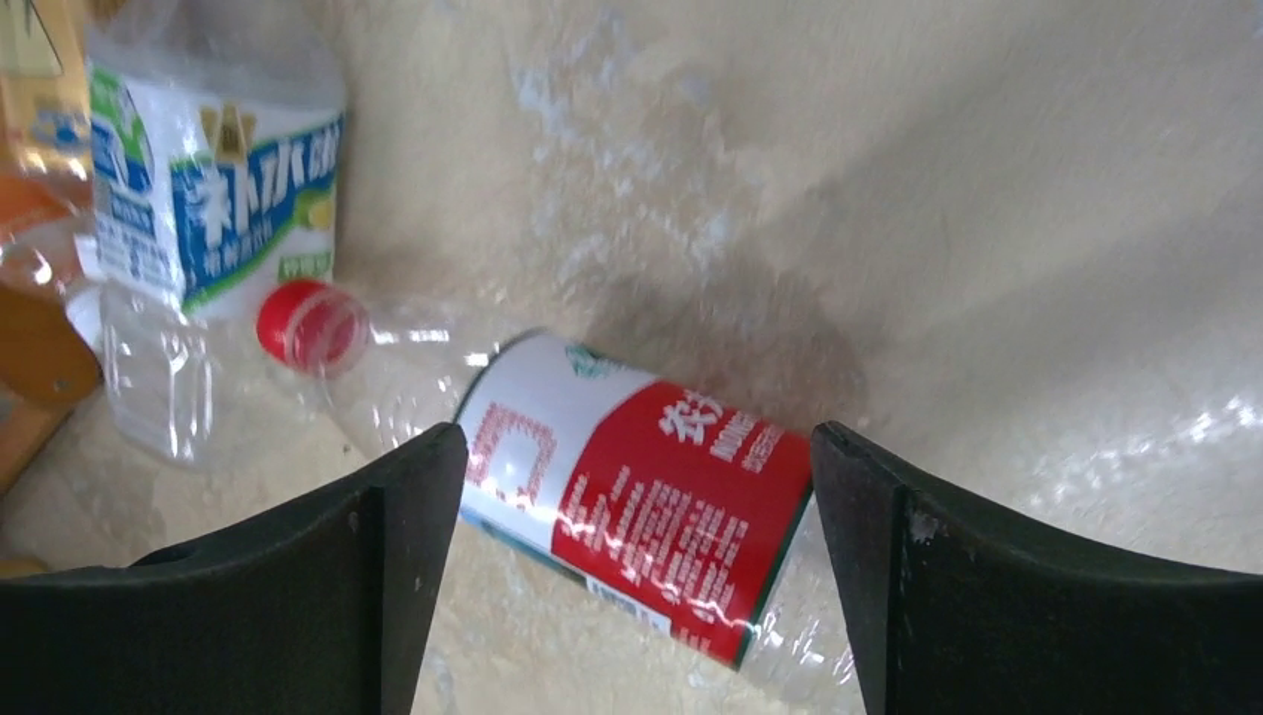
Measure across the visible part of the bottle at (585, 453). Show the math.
Actual span ≈ 5.6 cm
Edges: (530, 554), (633, 368)
Apparent span = √((633 - 530)² + (554 - 368)²) = 213 px
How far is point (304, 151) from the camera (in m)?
0.215
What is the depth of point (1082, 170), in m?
0.149
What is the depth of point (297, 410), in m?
0.290
